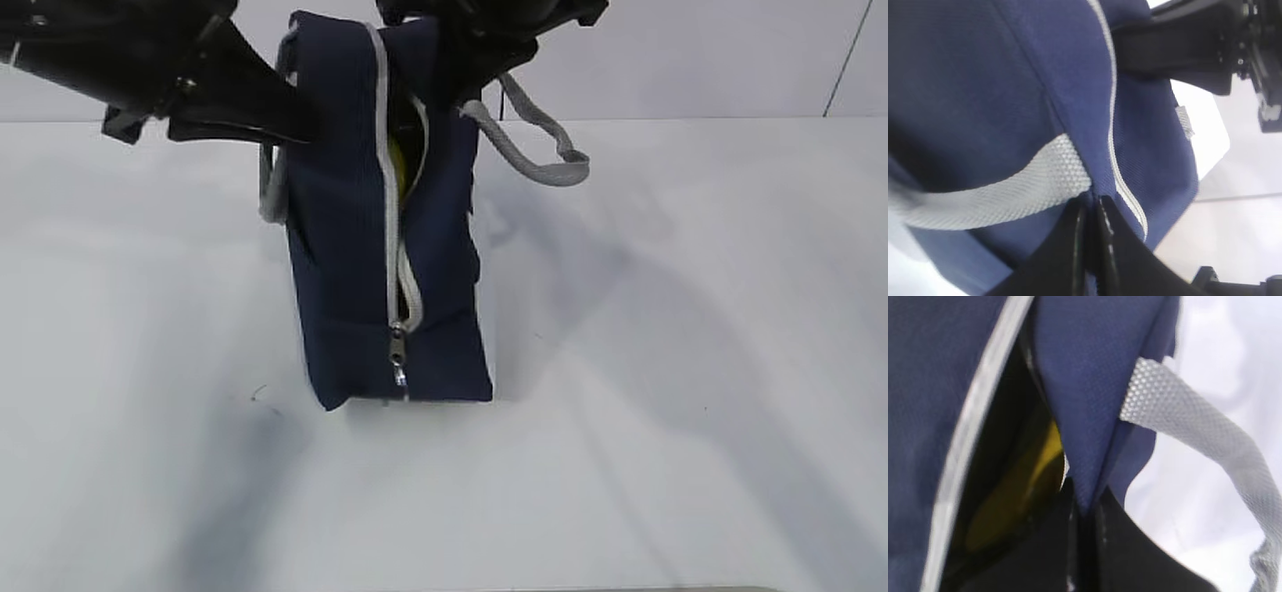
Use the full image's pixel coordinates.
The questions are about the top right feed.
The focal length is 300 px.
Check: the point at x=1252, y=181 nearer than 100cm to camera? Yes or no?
Yes
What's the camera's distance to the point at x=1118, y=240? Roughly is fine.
8cm
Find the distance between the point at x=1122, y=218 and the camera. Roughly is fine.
10cm
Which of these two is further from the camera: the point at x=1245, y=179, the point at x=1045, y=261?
The point at x=1245, y=179
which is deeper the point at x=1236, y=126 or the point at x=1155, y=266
The point at x=1236, y=126
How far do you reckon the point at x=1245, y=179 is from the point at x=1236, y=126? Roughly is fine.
15cm
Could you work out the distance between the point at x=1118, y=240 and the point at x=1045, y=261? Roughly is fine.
2cm
